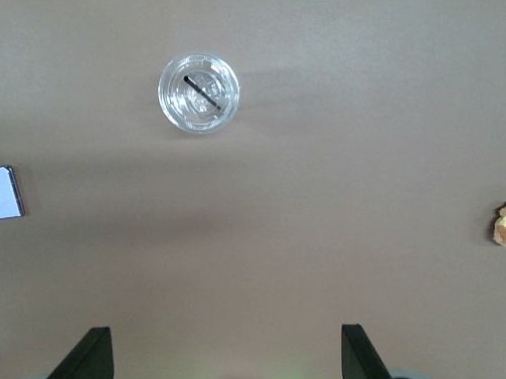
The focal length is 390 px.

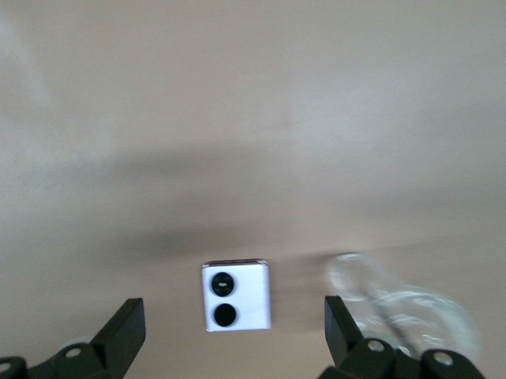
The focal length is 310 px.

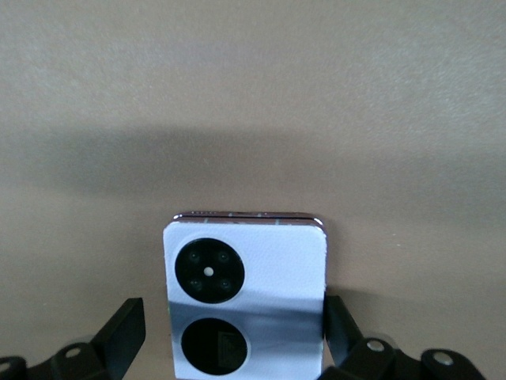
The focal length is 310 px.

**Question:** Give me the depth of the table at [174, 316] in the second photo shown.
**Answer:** 0.386 m

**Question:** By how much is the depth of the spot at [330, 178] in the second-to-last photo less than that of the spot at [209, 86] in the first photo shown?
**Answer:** 0.112 m

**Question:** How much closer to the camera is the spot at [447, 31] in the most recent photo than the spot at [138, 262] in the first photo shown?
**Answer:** 0.551 m

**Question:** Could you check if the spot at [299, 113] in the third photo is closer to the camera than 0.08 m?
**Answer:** Nope

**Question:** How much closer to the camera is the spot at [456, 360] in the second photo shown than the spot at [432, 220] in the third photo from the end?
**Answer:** 0.559 m

